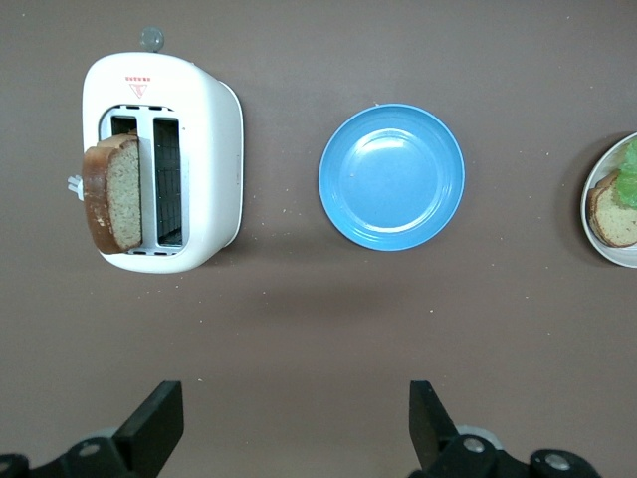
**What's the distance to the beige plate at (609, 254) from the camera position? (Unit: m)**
0.554 metres or so.

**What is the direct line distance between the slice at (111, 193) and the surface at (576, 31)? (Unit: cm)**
approx 59.7 centimetres

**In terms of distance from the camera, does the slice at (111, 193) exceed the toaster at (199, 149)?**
no

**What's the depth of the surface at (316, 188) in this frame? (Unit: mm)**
Looks like 547 millimetres.

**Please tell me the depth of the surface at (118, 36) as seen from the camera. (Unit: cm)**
I'd estimate 50.2 centimetres.

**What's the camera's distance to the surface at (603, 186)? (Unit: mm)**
Its depth is about 523 millimetres.

